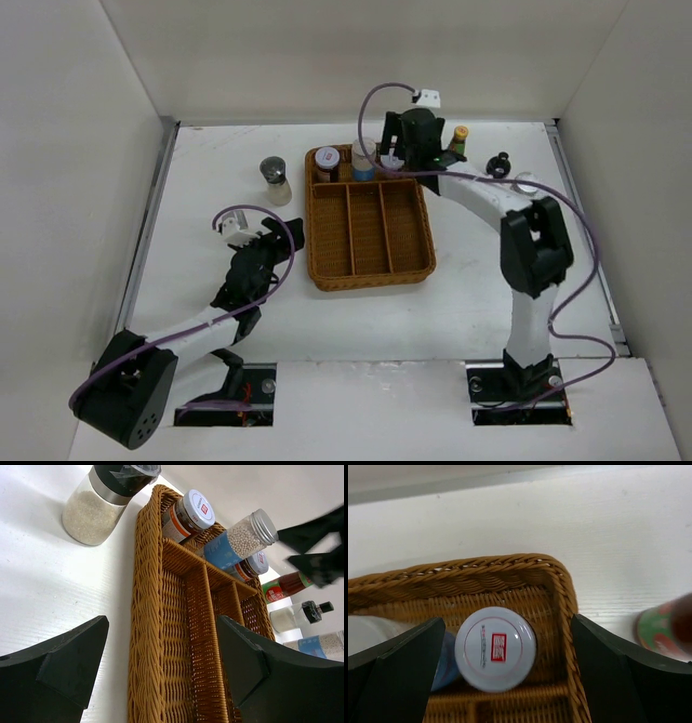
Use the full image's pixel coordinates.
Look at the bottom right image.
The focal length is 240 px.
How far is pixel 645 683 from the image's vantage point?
0.216 ft

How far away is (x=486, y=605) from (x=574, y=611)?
112mm

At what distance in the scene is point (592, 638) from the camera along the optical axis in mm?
109

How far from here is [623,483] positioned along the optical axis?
1.003ft

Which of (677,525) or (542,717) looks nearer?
(542,717)

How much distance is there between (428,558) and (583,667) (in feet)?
0.850

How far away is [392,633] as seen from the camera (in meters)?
0.139

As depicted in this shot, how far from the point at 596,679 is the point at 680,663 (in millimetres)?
39

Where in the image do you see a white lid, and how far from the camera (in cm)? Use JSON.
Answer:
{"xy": [495, 648], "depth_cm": 17.6}

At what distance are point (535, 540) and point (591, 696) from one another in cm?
22.2

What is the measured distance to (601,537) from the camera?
293 mm

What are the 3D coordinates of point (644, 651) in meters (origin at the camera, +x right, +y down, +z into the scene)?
(0.045, 0.021, 0.088)

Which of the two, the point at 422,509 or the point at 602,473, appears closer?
the point at 602,473

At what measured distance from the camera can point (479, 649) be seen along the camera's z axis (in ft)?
0.584

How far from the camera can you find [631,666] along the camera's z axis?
0.074 metres

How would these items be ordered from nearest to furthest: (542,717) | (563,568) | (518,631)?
(518,631)
(563,568)
(542,717)

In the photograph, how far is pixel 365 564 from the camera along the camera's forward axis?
1.071ft

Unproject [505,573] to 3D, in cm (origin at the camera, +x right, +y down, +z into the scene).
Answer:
(-1.5, -2.0, 24.7)
